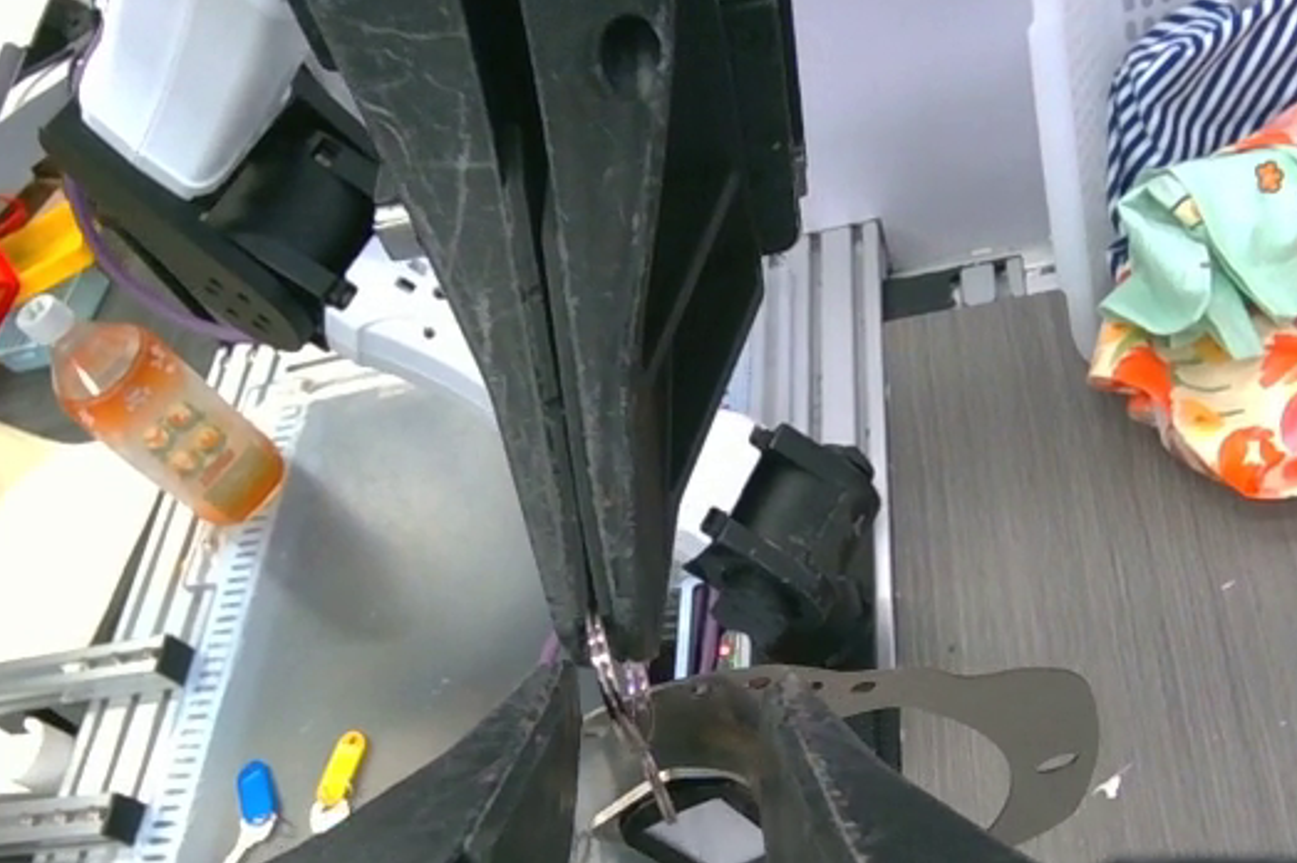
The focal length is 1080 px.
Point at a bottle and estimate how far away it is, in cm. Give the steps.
Location: (147, 407)
Edge pixels: (30, 301), (260, 510)
Apparent size = sqrt((260 - 30)**2 + (510 - 301)**2) = 311 px
Physical size ~ 20.3 cm
Distance from the camera = focal length * physical size / apparent size = 1080 * 20.3 / 311 = 70.5 cm
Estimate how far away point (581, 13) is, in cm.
12.9
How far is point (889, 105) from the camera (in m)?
0.671
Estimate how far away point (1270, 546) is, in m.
0.539
